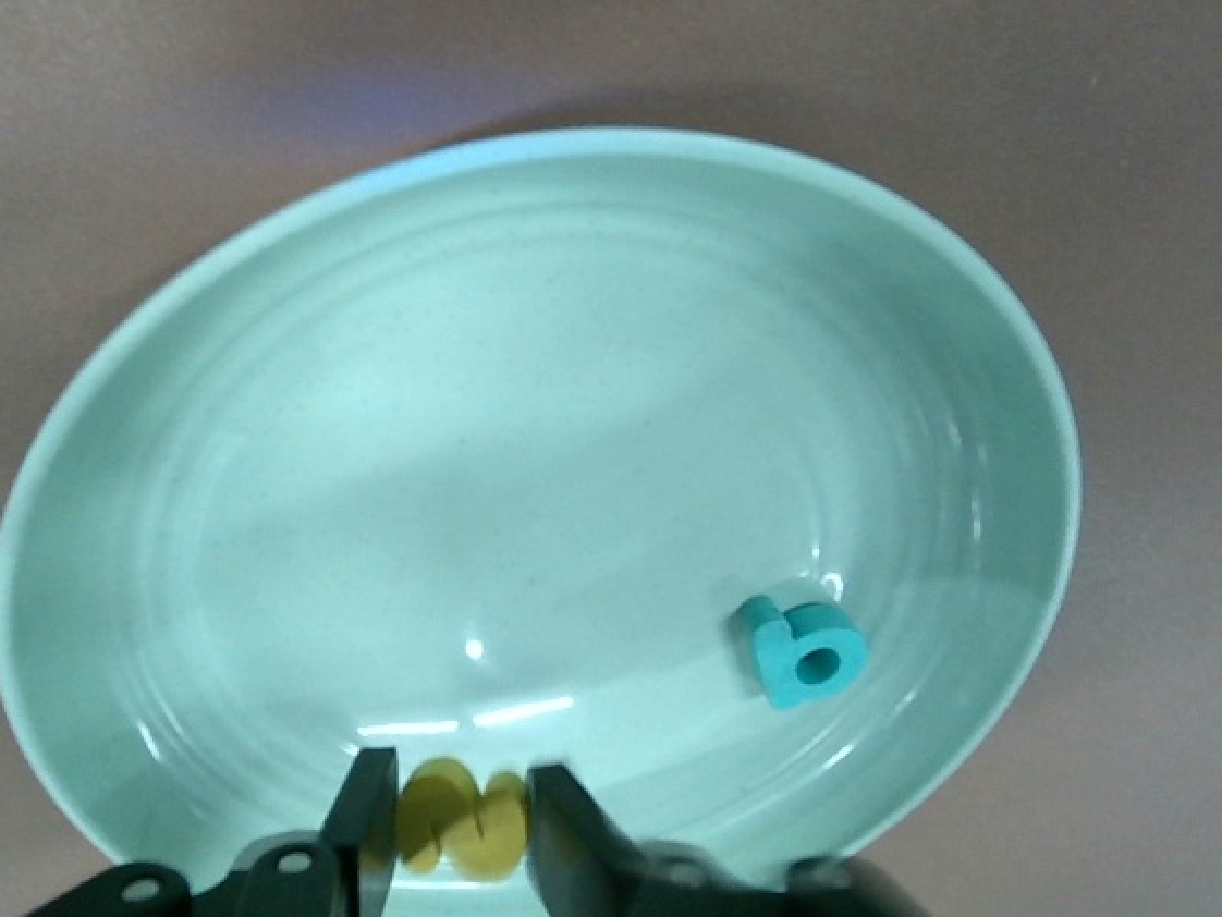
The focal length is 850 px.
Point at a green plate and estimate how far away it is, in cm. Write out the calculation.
Position in the image: (550, 401)
Edge pixels: (6, 513), (1080, 500)
Span in pixels = sqrt((1080 - 6)^2 + (513 - 500)^2) = 1074 px
True span ≈ 18.0 cm
Distance from the camera = focal length * true span / span in pixels = 850 * 18.0 / 1074 = 14.2 cm
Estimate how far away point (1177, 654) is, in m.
0.22
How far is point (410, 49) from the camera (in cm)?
12.1
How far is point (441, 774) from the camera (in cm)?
14.6
